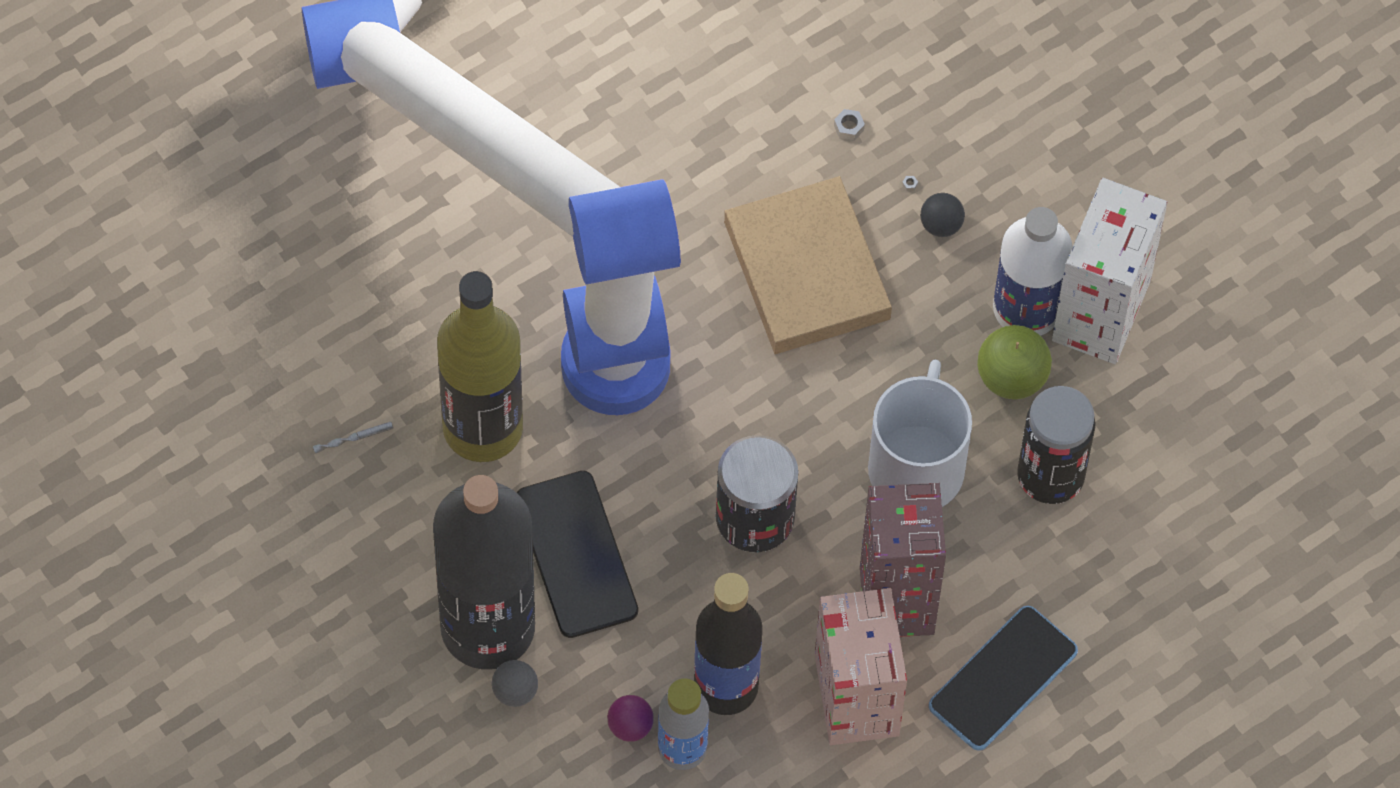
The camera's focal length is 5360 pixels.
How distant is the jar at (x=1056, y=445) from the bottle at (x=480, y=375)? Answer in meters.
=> 0.53 m.
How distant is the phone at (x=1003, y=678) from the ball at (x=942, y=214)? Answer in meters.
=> 0.46 m.
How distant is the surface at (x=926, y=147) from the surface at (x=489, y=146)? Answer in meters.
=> 0.52 m.
